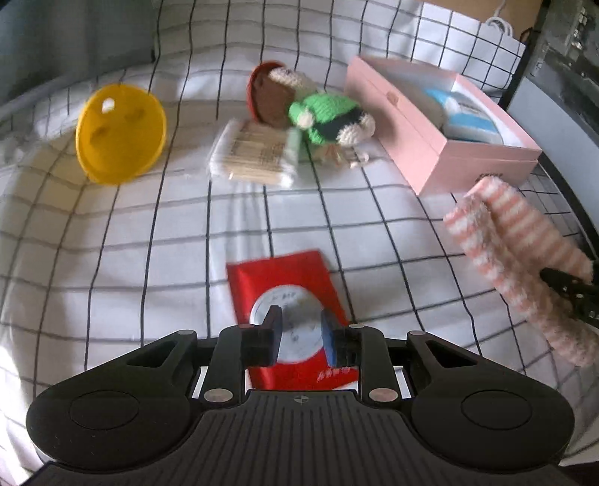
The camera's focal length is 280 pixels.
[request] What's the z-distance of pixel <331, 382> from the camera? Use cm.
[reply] The camera is 14.5 cm from pixel <331, 382>.
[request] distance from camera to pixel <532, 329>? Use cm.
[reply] 18.8 cm, roughly.
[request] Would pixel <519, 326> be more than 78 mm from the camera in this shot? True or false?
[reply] true
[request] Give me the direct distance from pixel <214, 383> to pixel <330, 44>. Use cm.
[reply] roughly 40.9 cm
